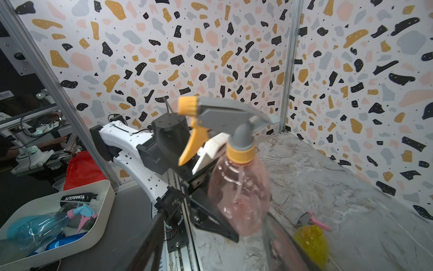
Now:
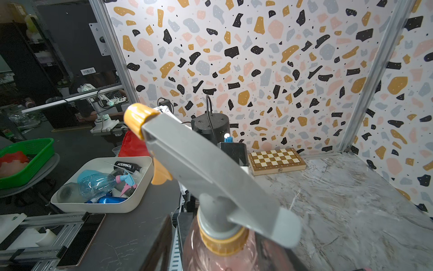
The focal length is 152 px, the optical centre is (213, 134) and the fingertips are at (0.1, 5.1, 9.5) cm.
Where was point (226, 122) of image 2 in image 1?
[183, 119]
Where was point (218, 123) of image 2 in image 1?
[177, 120]
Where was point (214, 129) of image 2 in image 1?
[174, 125]
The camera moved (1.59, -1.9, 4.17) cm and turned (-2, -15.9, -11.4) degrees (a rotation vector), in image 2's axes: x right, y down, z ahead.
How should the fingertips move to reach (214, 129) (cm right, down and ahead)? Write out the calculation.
In image 1: (174, 125)
Lens distortion: small, but non-square pixels can throw off triangulation
Estimated depth ≈ 24.6 cm
Right of the camera = (x - centre x) · depth / focal length = (214 - 213) · 24.6 / 152 = 0.2 cm
Down from the camera = (y - centre y) · depth / focal length = (129 - 134) · 24.6 / 152 = -0.8 cm
From the fingertips = (right, down, depth) - fingertips = (0.2, -0.8, 24.6) - (0.1, 5.1, 9.5) = (0.1, -5.9, 15.1) cm
Between the fingers? no
